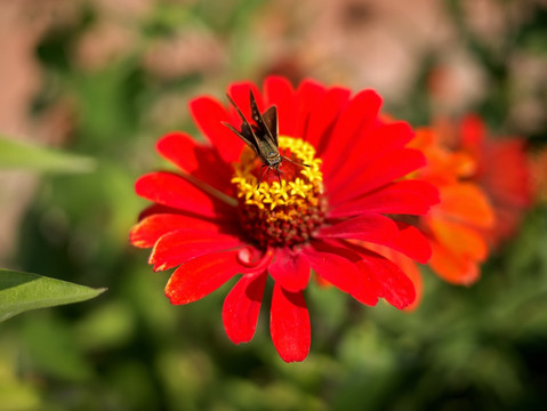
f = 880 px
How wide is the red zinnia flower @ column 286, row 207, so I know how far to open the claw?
Best guess: 6.7 cm.
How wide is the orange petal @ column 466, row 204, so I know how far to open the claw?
Best guess: 0.9 cm.
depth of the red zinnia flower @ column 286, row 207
Approximately 19.8 cm.
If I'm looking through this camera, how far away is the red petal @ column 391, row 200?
Roughly 18.4 cm.
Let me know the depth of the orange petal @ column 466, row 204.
Around 21.6 cm.
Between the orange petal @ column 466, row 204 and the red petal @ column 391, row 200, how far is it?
It comes to 4.0 cm.
